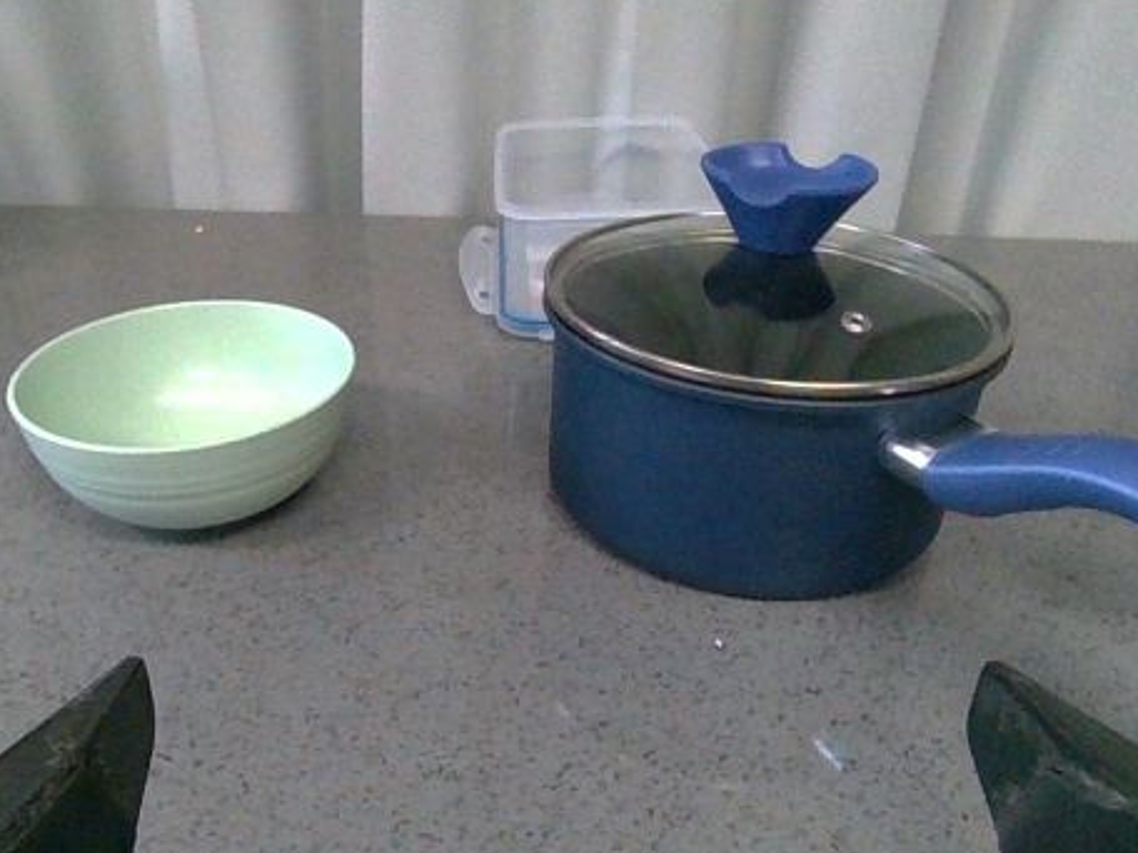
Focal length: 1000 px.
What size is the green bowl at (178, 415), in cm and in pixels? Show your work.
Physical span: about 12.0 cm
Opposite edges: (11, 414), (343, 414)
Apparent span = 343 - 11 = 332 px
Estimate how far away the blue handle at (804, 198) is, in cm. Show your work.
Physical span: about 4.7 cm
Opposite edges: (719, 198), (859, 198)
Apparent span = 859 - 719 = 140 px
Depth = focal length * physical span / apparent span = 1000 * 4.7 / 140 = 33.6 cm
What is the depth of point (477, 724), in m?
0.30
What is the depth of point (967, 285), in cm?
36.8
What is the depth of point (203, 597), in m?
0.36
